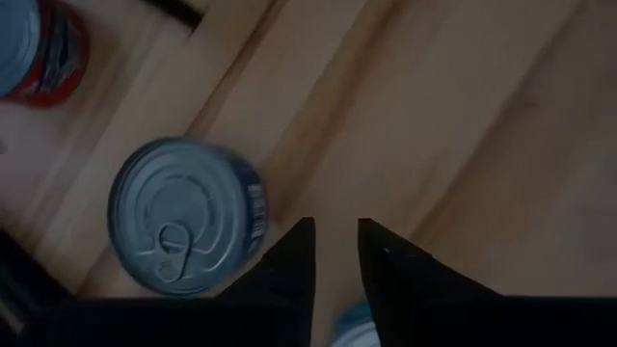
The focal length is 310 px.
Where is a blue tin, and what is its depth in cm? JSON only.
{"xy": [183, 217], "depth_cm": 16.8}
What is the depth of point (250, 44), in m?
0.199
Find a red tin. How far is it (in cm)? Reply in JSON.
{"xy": [39, 48], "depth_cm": 19.6}
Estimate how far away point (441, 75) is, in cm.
17.4
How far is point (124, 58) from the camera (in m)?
0.218
